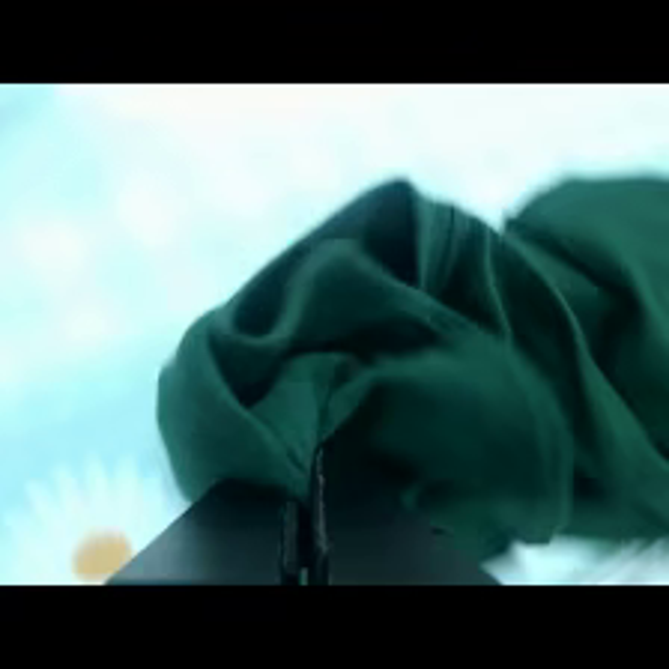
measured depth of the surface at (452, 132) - 695 mm
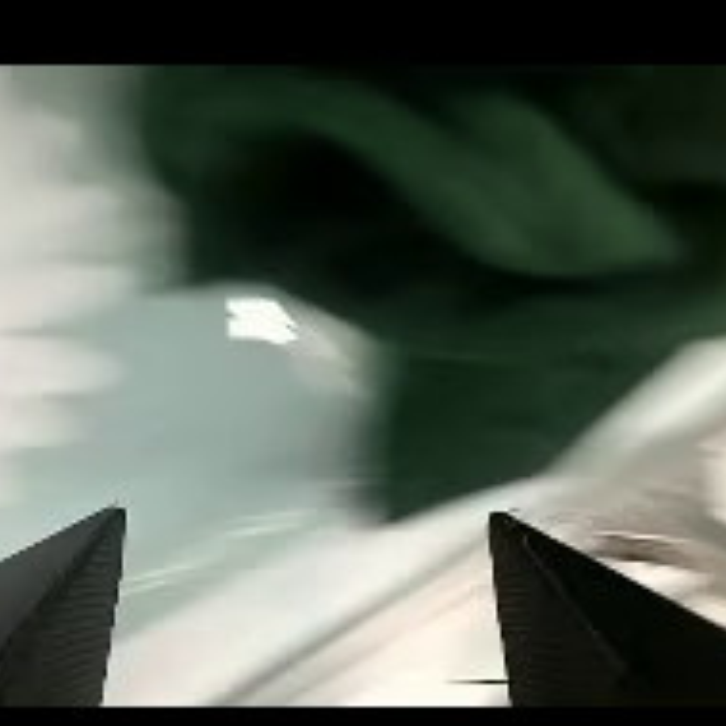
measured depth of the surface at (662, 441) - 397 mm
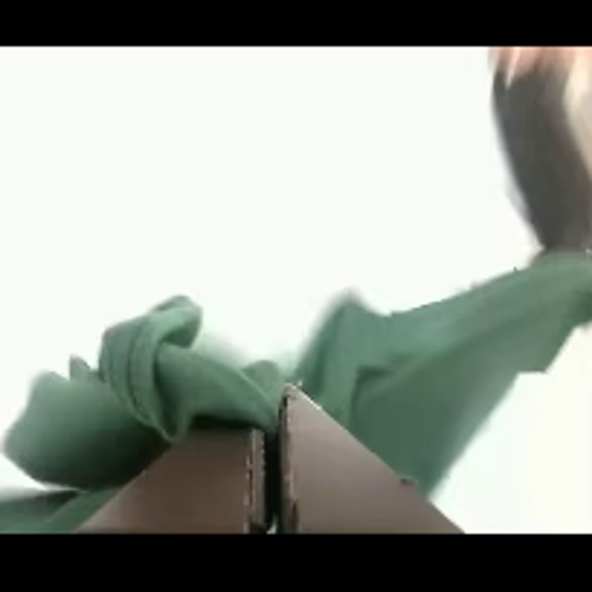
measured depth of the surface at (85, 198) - 594 mm
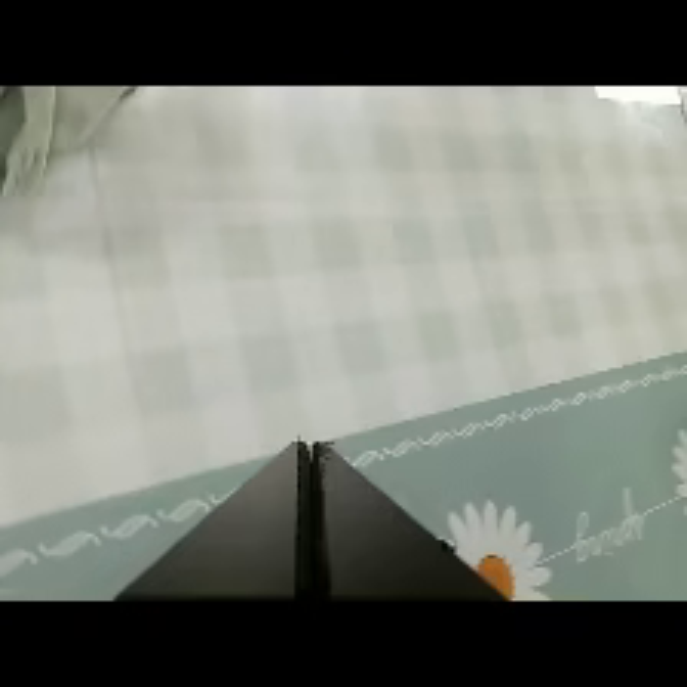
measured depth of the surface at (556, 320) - 657 mm
